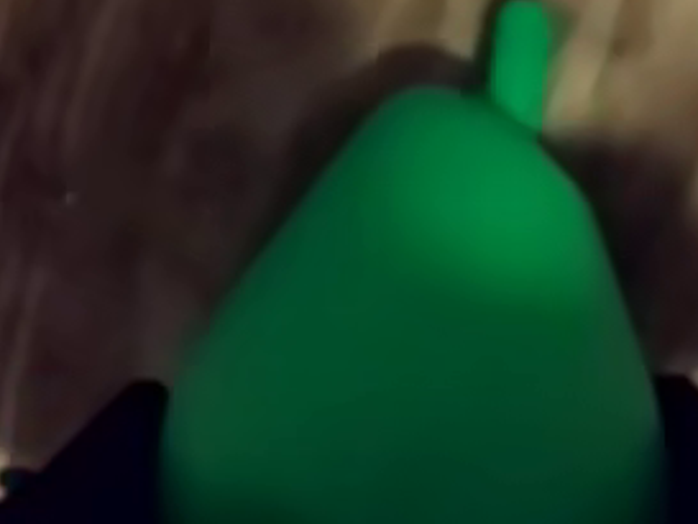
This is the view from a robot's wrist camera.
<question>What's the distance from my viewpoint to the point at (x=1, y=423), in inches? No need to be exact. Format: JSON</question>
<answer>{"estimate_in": 6}</answer>
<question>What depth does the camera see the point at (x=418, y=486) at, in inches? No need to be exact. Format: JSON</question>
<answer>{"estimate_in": 4}</answer>
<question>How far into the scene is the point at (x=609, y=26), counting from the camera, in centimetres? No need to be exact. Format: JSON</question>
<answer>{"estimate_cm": 12}</answer>
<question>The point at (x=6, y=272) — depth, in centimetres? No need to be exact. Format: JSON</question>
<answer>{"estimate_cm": 15}</answer>
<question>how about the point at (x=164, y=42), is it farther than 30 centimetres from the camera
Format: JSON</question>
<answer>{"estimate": false}</answer>
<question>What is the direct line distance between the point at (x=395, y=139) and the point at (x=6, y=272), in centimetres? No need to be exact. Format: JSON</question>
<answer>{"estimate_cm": 7}</answer>
